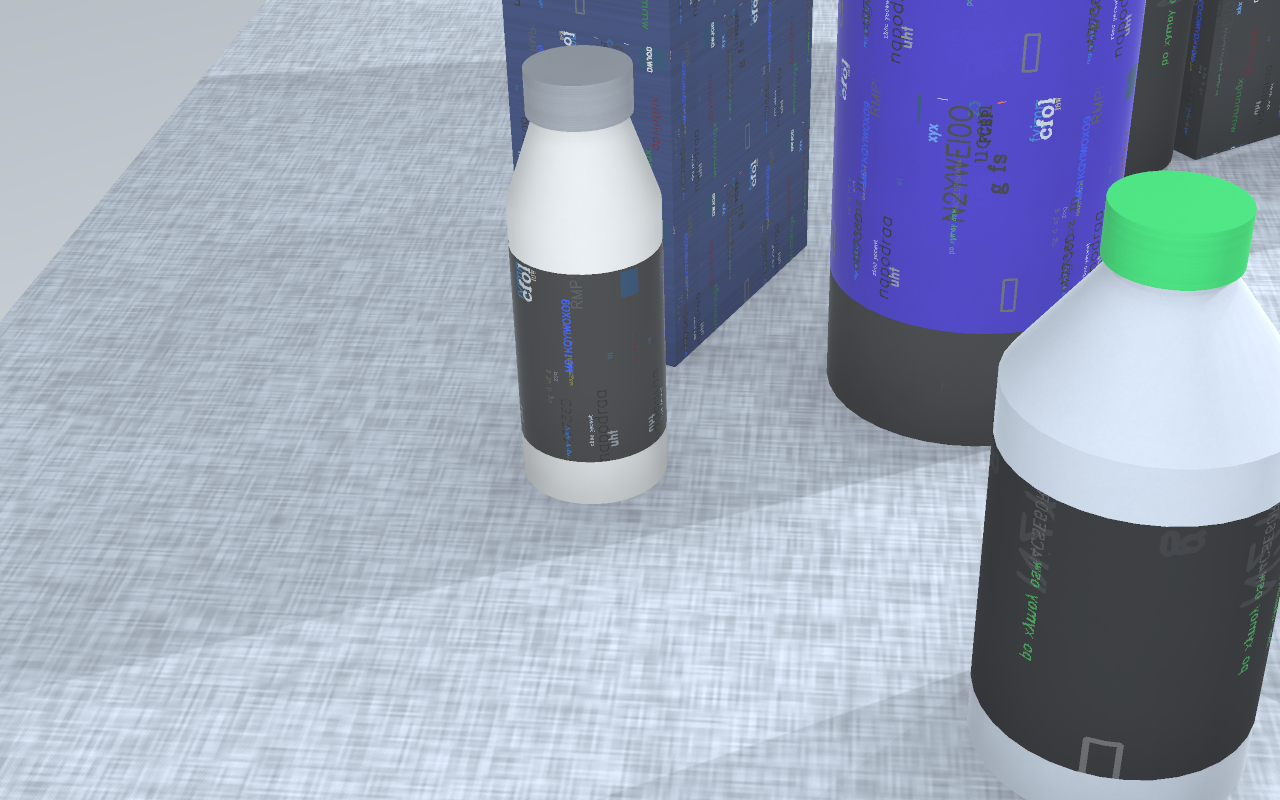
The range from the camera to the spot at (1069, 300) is 0.391 m.
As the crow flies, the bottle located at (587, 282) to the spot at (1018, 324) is 0.133 m.
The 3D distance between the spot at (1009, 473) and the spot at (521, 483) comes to 0.192 m.
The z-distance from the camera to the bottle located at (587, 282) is 0.499 m.
